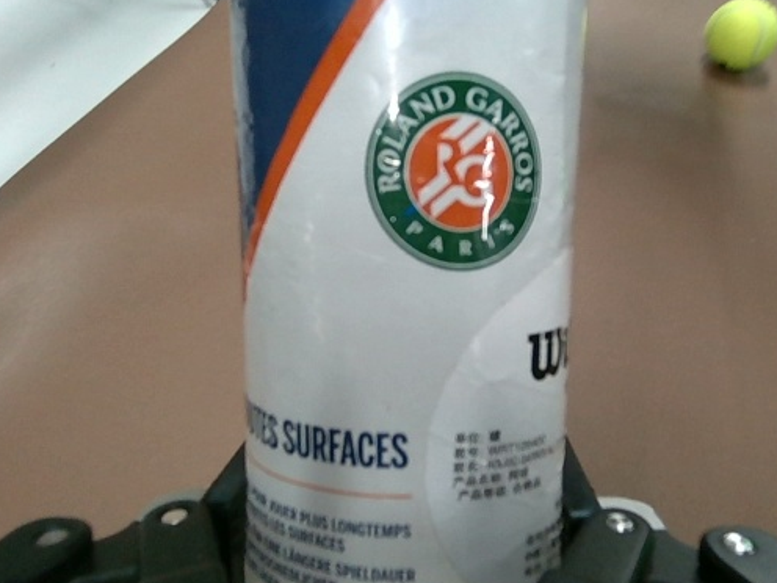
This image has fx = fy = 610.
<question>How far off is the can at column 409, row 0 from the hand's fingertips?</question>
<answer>0.124 m</answer>
